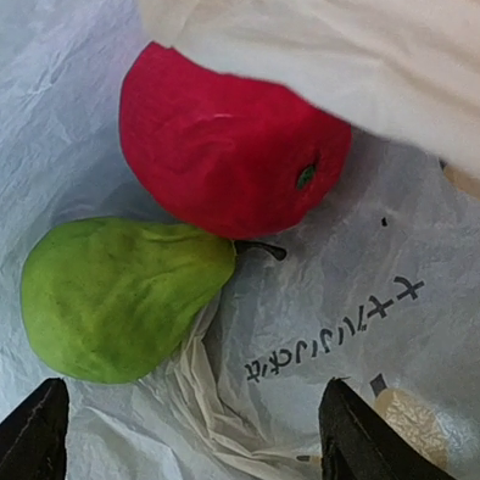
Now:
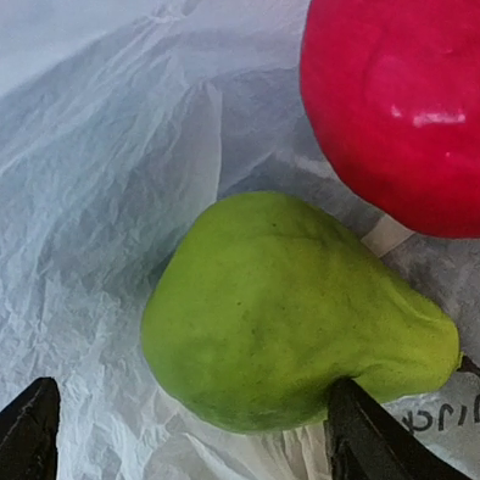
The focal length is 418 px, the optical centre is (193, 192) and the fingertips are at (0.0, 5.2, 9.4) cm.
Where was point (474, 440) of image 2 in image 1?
[326, 366]
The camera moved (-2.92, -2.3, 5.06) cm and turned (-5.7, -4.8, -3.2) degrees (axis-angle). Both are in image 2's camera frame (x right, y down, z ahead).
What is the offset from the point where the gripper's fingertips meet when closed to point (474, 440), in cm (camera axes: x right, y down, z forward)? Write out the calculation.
In image 1: (326, 366)
Lens distortion: too large to triangulate
Depth ≈ 9.5 cm
Right of the camera ≈ 8.9 cm
Down from the camera ≈ 7.9 cm
Offset = (right, down, depth) - fingertips = (8.9, 7.9, 9.5) - (0.0, 5.2, 9.4) = (8.9, 2.7, 0.1) cm
Between the fingers? no
